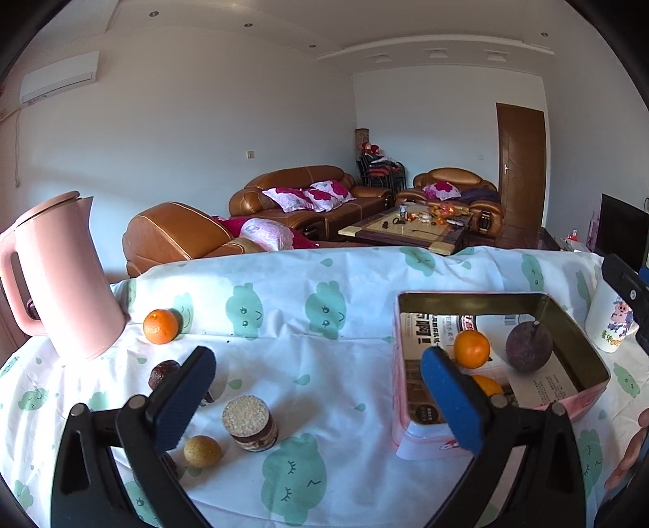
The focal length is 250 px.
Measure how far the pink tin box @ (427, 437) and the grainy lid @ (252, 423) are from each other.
11.0cm
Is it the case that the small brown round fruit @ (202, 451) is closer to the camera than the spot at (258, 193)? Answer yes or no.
yes
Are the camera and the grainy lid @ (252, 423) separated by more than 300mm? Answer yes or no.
no
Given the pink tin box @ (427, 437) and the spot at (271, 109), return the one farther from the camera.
the spot at (271, 109)
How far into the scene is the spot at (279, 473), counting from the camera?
12.6cm
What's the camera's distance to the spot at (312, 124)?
320.9cm
